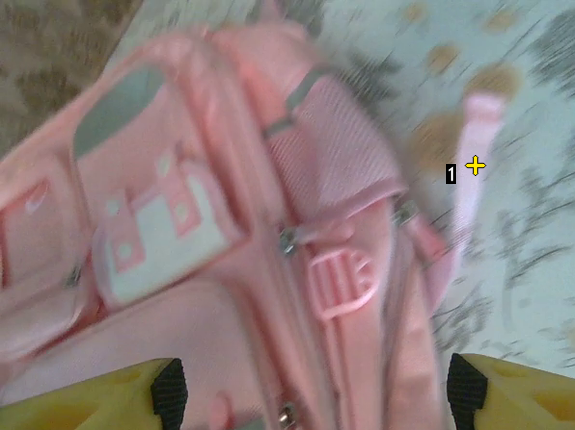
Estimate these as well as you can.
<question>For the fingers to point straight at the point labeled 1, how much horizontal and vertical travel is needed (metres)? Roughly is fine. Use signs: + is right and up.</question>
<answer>[0.09, 0.02]</answer>
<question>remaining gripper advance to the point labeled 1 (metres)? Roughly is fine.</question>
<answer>0.13</answer>
